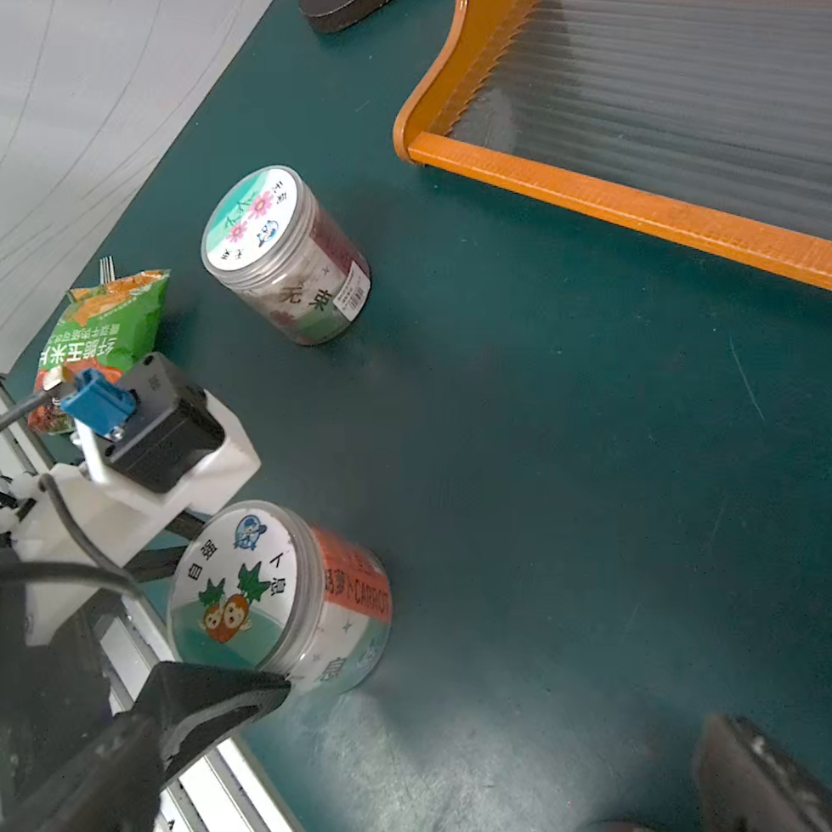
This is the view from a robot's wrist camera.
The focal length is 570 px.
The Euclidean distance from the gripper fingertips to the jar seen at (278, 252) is 13 inches.
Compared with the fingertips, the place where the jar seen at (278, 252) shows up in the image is higher.
